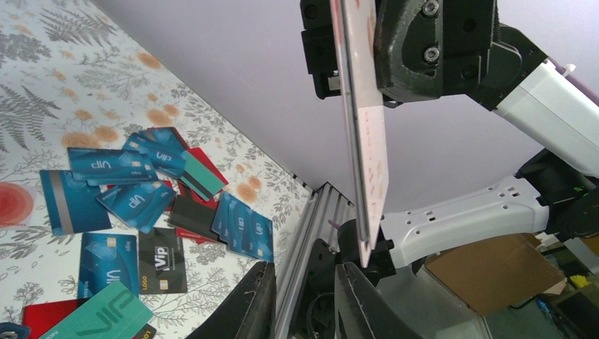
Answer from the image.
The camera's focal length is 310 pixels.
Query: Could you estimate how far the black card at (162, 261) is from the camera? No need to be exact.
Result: 0.36m
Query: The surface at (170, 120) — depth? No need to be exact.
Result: 0.53m
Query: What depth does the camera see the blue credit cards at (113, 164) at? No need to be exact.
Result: 0.40m
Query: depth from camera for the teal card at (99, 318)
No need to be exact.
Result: 0.28m
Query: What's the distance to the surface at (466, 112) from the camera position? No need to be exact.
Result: 0.62m
